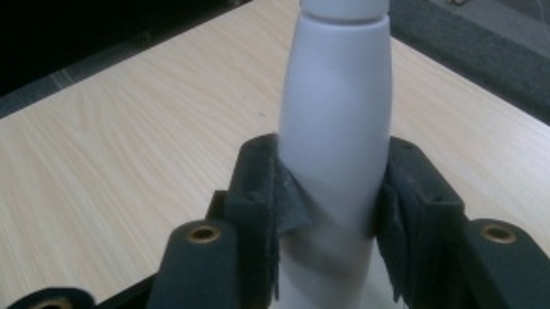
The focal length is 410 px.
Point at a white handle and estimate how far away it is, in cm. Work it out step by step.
Location: (338, 102)
Edges: (279, 135), (389, 142)
Size in pixels = sqrt((389 - 279)**2 + (142 - 135)**2) = 110 px
Physical size ~ 2.3 cm
Distance from the camera = focal length * physical size / size in pixels = 410 * 2.3 / 110 = 8.6 cm
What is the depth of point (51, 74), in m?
0.639
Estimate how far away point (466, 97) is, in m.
0.430
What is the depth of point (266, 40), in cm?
50.5
